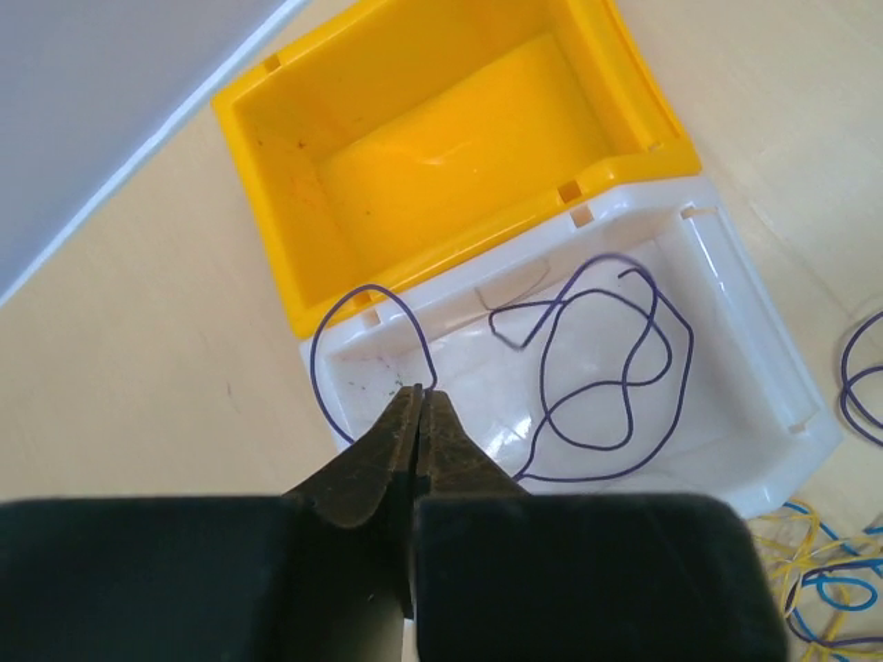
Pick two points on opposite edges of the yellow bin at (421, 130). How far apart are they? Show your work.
Actual size ≈ 18.0 cm
Opposite edges: (252, 203), (632, 43)
Apparent size = √((632 − 252)² + (203 − 43)²) = 412 px
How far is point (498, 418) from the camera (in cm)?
27.6
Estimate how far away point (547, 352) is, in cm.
27.0
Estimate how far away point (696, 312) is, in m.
0.225
